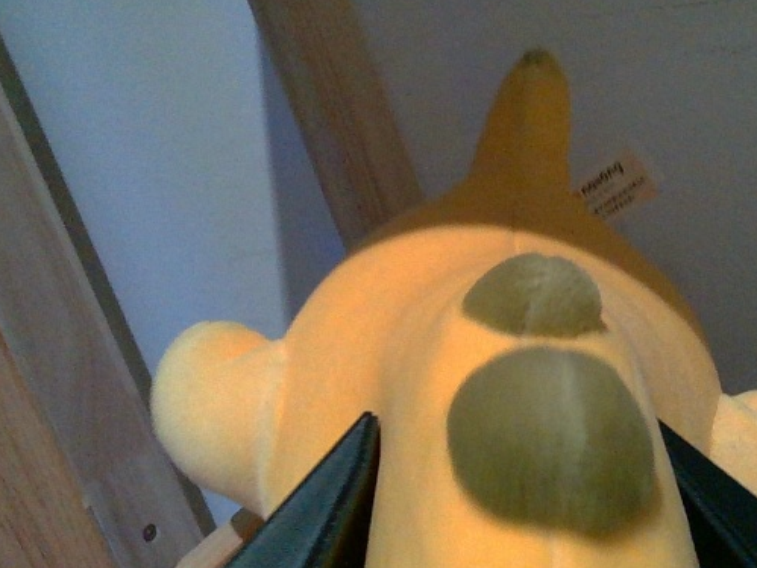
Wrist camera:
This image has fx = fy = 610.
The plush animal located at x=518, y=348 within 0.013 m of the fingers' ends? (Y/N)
N

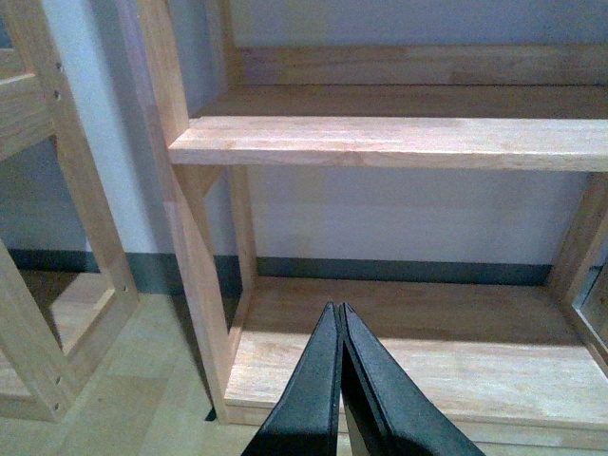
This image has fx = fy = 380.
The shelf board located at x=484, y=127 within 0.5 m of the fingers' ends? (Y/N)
Y

